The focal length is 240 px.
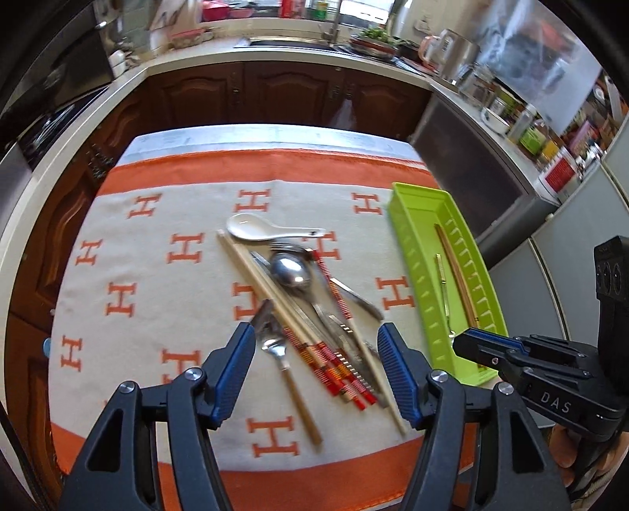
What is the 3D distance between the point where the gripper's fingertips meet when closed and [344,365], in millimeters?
130

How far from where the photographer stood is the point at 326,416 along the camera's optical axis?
0.692 ft

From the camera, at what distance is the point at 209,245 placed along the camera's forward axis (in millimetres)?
283

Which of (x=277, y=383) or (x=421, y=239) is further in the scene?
(x=421, y=239)

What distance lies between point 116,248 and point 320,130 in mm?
451

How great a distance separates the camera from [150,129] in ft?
2.09

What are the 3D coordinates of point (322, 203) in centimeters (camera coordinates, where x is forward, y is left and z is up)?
(34.8, -1.4, 9.3)

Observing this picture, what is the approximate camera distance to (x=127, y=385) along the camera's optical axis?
6.1 cm

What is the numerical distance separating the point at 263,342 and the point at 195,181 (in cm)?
26.7

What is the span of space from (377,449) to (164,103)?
1078 mm

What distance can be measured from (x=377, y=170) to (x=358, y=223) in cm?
15.1

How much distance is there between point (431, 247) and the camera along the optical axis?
13.54 inches

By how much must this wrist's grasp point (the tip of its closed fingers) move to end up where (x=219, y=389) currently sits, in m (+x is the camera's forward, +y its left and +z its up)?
(-0.059, 0.032, -0.008)

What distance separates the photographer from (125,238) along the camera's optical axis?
10.40 inches

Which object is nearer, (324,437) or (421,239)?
(324,437)

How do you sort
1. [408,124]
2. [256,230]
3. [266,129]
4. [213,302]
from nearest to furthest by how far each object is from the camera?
[213,302] < [256,230] < [266,129] < [408,124]

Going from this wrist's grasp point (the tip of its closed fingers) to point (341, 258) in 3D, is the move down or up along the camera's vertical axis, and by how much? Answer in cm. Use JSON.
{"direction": "up", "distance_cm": 4.5}

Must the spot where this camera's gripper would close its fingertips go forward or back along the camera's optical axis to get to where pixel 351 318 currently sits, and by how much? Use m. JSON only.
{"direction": "forward", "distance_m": 0.125}

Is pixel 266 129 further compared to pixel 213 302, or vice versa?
pixel 266 129

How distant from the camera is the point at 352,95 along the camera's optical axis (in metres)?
0.75

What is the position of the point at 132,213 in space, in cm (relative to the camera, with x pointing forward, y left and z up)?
(28.5, 27.4, 8.0)

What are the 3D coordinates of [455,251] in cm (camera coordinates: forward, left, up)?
(34.4, -23.0, 2.5)

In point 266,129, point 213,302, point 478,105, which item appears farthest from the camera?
point 478,105

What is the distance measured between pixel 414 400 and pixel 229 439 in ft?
0.67

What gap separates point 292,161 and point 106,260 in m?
0.33

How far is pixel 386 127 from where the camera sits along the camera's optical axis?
2.973 feet

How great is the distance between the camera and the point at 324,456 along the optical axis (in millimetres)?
188
